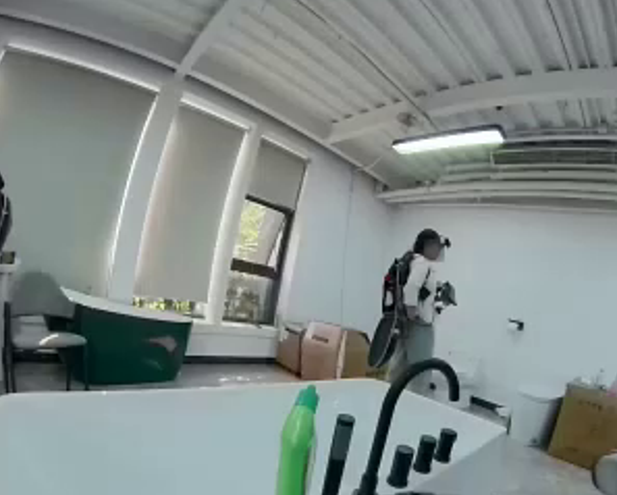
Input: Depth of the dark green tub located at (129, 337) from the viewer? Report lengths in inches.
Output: approximately 89.0 in
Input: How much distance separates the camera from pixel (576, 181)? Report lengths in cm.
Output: approximately 234.1 cm
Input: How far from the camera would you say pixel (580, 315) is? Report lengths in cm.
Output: approximately 225.0 cm
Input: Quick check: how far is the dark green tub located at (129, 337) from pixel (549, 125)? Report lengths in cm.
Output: approximately 381.7 cm
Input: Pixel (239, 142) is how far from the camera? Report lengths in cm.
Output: approximately 357.8 cm
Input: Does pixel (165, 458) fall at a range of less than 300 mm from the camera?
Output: no
